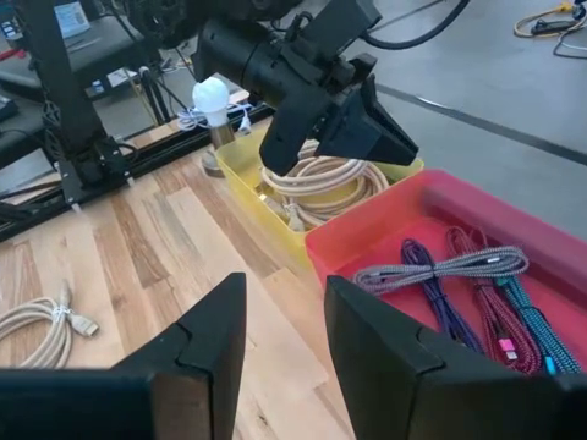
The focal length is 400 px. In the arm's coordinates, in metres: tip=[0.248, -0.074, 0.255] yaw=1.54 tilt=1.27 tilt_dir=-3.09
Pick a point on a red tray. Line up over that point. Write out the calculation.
Red tray: at (581, 285)
Going straight down, the gripper lands: below the picture
Offset right in the picture ≈ 0.229 m
Offset up in the picture ≈ 0.168 m
Picture right, in the arm's axes = (cos(yaw), sin(yaw)) = (cos(1.54), sin(1.54)) = (0.031, 1.000)
Picture up, in the arm's axes = (-sin(yaw), cos(yaw)) = (-1.000, 0.031)
Move = offset right · picture right + offset up · picture up = 0.229 · (0.031, 1.000) + 0.168 · (-1.000, 0.031) = (-0.161, 0.234) m
New position = tip + move = (0.248, -0.074) + (-0.161, 0.234) = (0.087, 0.160) m
Length of the move = √((-0.161)² + 0.234²) = 0.284 m
Lined up before moving (within 0.02 m)? 0.284 ≥ 0.02, so no
